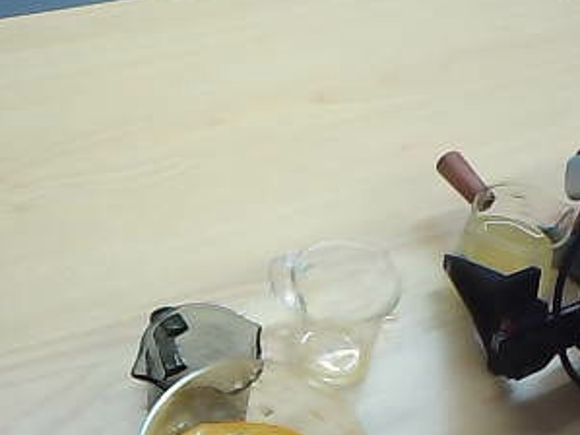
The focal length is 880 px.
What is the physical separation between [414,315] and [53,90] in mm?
326

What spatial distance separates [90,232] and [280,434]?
0.335m

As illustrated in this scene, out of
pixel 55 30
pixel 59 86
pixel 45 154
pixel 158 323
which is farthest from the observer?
pixel 55 30

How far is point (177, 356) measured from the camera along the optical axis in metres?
0.442

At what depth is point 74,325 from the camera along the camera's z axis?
505mm

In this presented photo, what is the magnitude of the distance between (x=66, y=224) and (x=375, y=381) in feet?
0.723

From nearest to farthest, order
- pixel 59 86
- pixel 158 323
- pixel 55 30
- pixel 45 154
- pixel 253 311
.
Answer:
pixel 158 323
pixel 253 311
pixel 45 154
pixel 59 86
pixel 55 30

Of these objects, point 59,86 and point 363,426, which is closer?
point 363,426

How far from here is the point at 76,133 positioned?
2.078ft

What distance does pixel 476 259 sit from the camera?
54.3 centimetres

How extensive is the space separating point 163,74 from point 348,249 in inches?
9.03

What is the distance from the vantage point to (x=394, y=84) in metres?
0.731

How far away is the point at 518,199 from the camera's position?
581 mm

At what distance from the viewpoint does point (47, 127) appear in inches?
25.00

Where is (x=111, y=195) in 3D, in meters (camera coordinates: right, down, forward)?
(-0.121, -0.015, 0.591)

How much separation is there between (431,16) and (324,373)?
0.439 m

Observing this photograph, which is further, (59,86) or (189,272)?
(59,86)

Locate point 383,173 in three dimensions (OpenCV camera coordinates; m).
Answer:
(0.068, -0.032, 0.643)

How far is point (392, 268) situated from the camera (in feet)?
1.871

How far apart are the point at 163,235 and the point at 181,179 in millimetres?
56

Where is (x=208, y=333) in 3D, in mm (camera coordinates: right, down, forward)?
(-42, 59, 450)

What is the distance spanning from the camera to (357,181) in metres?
0.634
